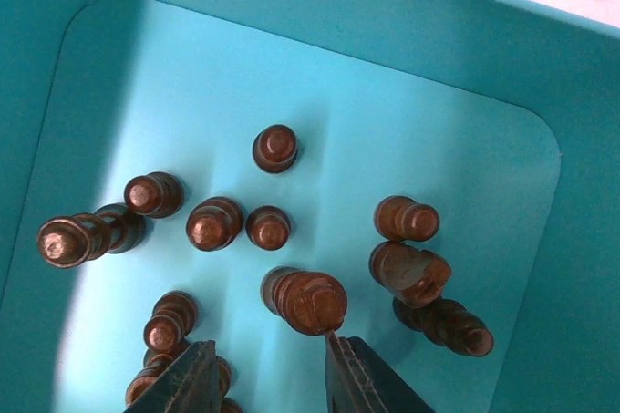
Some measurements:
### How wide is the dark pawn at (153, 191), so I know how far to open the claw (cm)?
1.4

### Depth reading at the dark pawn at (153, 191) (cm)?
11.3

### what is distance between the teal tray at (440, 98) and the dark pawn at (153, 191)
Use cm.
10.5

